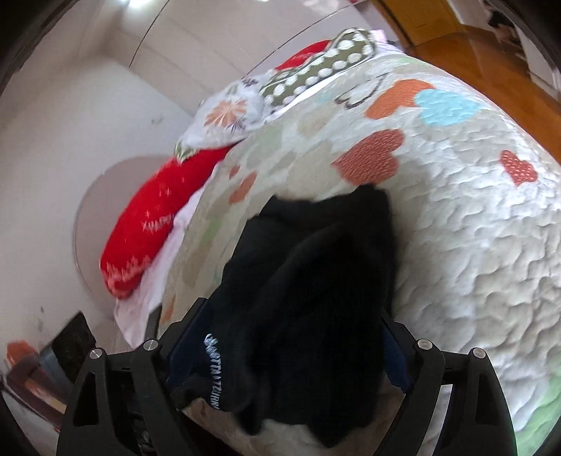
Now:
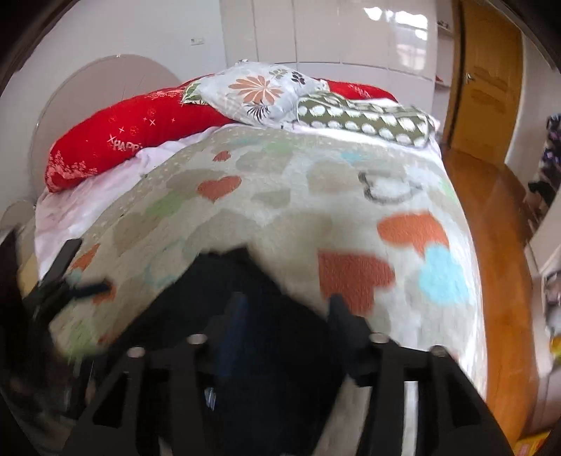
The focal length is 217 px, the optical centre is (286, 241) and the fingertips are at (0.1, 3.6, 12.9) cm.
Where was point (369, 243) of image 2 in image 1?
[367, 129]
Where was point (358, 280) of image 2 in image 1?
[373, 155]
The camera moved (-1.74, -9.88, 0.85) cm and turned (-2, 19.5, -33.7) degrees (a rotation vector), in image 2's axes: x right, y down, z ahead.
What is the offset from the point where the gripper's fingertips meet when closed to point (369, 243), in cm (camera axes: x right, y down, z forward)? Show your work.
Same point in image 1: (367, 129)
Lens distortion: too large to triangulate
Depth by eye ~ 26.1 cm
Right of the camera ~ 10.6 cm
Down from the camera ~ 0.3 cm
From the fingertips = (right, down, depth) - fingertips = (10.6, 0.3, 26.1) - (0.1, 3.6, 12.9) = (10.5, -3.3, 13.2) cm
Is that point where the fingertips would close? no
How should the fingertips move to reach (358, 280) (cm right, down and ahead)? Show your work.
Same point in image 1: (373, 155)
Lens distortion: noticeable, but triangulation still works here
Without the rotation = (373, 155) rotated by (2, -19.5, 33.7) degrees = (330, 193)
Parallax in y = 193 - 280 = -87 px
Pixels from centre = 193 - 241 = -48 px
Depth = (focal length * move down - pixels from centre * move ahead) / parallax = (217 * (-9.88) - (-48) * 0.85) / (-87) = (-2143.96 - (-40.8)) / (-87) = -2103.16 / (-87) = 24.2 cm
Right of the camera ~ 8.5 cm
Down from the camera ~ 4.5 cm
From the fingertips = (right, down, depth) - fingertips = (8.5, 4.5, 24.2) - (0.1, 3.6, 12.9) = (8.4, 0.9, 11.3) cm
Is that point where the fingertips would close? no
